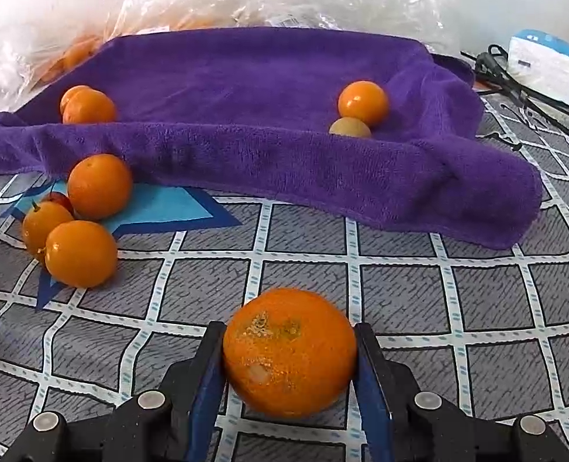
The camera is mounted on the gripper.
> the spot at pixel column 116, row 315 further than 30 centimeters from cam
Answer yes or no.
no
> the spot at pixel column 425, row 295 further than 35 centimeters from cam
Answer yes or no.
no
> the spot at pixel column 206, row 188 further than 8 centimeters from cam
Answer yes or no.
yes
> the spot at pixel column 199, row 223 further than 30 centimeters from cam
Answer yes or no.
no
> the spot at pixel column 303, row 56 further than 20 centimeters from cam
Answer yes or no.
yes
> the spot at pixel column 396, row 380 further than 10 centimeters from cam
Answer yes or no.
no
